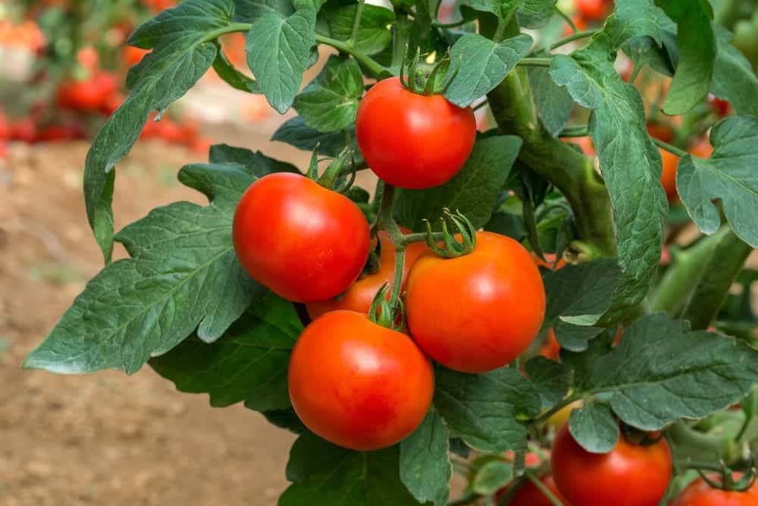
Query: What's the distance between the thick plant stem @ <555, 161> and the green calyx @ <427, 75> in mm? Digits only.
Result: 136
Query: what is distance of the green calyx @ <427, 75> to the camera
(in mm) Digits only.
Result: 624
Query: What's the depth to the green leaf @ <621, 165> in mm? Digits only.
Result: 577
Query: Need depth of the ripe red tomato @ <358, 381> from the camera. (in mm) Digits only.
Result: 605
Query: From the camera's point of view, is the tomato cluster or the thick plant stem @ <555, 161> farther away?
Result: thick plant stem
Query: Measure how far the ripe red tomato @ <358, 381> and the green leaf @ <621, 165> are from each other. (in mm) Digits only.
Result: 159
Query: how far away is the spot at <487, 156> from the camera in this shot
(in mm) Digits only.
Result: 673
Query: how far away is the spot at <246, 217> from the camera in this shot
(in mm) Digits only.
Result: 616
